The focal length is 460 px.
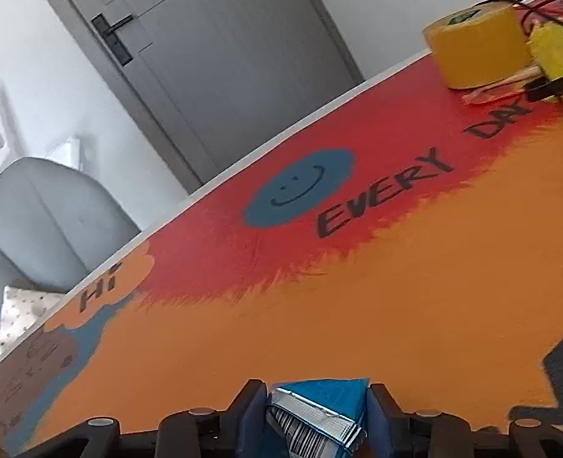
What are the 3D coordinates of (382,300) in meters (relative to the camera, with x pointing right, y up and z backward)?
(0.046, -0.032, -0.207)

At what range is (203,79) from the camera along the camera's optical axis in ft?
5.638

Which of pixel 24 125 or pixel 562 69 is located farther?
pixel 24 125

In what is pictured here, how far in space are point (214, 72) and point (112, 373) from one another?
160.1cm

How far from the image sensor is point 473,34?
29.8 centimetres

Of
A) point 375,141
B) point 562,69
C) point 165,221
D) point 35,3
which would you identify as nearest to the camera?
point 562,69

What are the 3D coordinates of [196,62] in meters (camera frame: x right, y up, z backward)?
(-0.329, 0.641, -1.688)

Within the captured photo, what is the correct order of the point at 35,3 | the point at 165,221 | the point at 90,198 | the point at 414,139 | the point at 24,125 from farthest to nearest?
the point at 24,125 → the point at 35,3 → the point at 90,198 → the point at 165,221 → the point at 414,139

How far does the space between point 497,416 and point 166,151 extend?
1.779 metres

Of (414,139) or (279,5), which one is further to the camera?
(279,5)

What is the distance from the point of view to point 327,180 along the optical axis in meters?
0.328

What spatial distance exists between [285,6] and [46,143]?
1.068 meters

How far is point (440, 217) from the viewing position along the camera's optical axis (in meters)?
0.230

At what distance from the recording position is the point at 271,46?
5.680ft

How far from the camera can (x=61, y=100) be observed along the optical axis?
63.09 inches

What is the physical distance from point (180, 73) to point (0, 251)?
1.088m

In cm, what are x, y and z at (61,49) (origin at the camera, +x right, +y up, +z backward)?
(-83.8, 69.4, -152.7)

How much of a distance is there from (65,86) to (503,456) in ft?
6.055

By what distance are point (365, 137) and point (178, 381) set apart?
22.6 centimetres

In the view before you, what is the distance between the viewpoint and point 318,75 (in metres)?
1.822

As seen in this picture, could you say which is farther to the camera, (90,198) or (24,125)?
(24,125)

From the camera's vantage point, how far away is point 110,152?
5.702ft

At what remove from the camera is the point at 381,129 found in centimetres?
35.1
